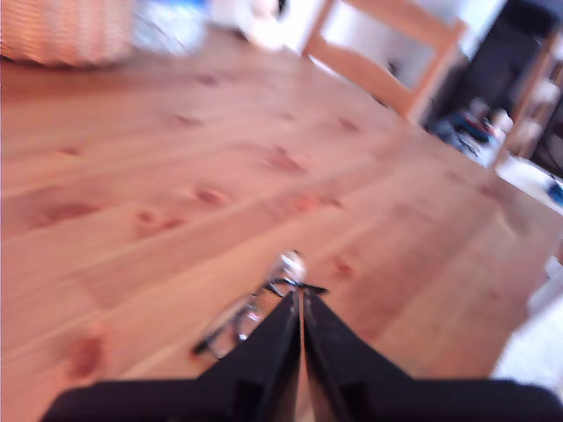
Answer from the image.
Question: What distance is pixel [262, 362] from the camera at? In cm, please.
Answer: From the viewpoint of this photo, pixel [262, 362] is 8.6 cm away.

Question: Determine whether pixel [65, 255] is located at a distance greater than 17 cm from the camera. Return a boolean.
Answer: True

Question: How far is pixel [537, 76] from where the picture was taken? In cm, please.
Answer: Relative to the camera, pixel [537, 76] sits at a depth of 124.3 cm.

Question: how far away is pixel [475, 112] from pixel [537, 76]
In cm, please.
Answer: Pixel [537, 76] and pixel [475, 112] are 93.1 cm apart.

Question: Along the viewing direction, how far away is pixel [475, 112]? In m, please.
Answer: The z-distance from the camera to pixel [475, 112] is 2.139 m.

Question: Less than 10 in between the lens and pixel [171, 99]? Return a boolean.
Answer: False

